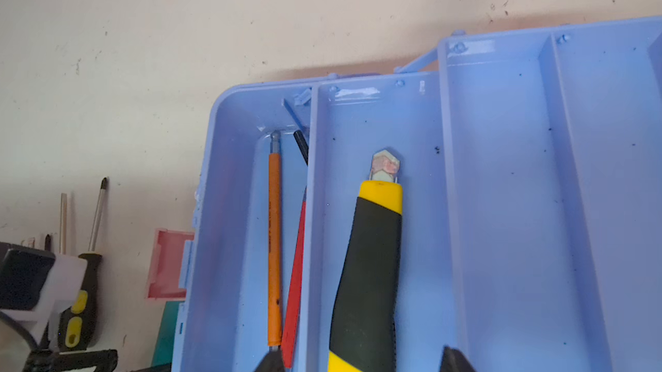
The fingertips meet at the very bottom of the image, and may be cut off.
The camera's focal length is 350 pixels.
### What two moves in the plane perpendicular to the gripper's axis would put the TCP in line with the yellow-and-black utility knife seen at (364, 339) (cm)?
right by 0.6 cm / down by 7.9 cm

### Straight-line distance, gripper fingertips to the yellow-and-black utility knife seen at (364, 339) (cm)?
10.7 cm

